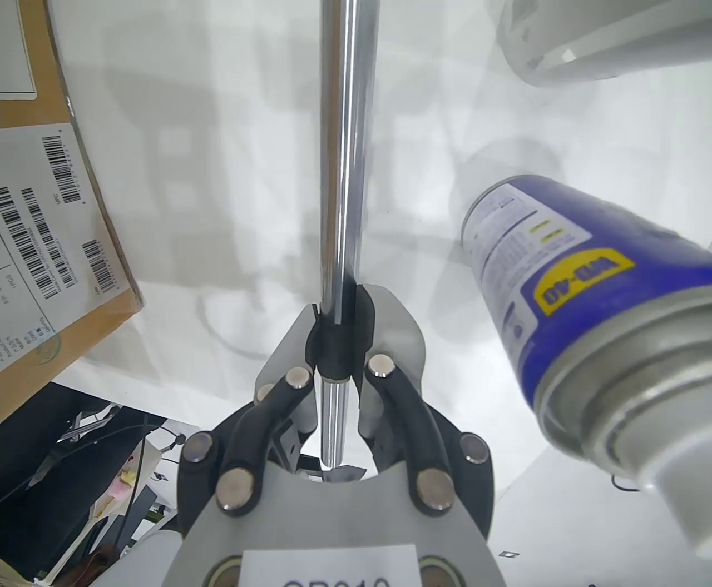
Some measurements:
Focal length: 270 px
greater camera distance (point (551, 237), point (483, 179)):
point (483, 179)
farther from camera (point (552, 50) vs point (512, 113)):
point (512, 113)
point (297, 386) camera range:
8.1 cm
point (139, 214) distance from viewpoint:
15.5 cm
